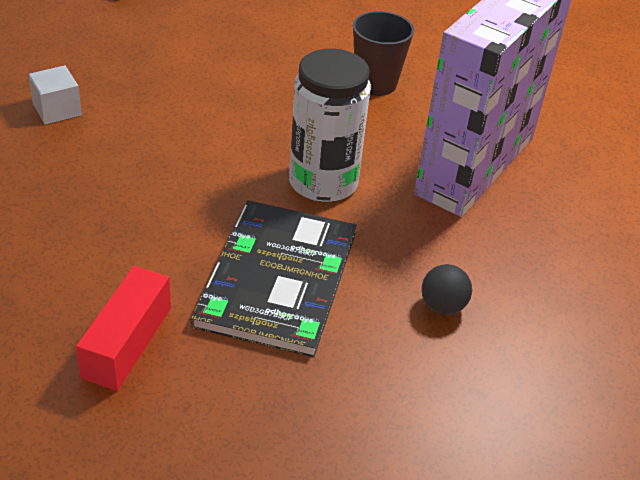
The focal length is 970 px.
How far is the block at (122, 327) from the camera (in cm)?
86.4
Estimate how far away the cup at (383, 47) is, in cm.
117.8
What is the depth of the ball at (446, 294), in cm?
91.2
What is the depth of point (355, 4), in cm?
134.8
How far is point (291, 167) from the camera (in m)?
1.04
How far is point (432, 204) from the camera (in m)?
1.05
